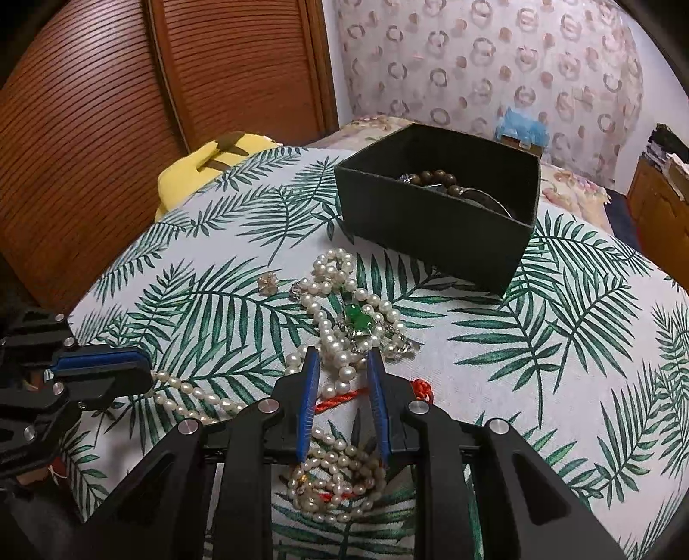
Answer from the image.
Say the depth of point <420, 80>.
[a] 228.9 cm
[b] 143.8 cm
b
Tell me the distance between the camera and point <441, 232>.
[a] 14.7 cm
[b] 21.8 cm
a
which of point <520, 211> and point <396, 516> does the camera see from farther away
[a] point <396, 516>
[b] point <520, 211>
b
Which one is deeper in the image, point <161, 223> or point <297, 294>?
[a] point <297, 294>
[b] point <161, 223>
b
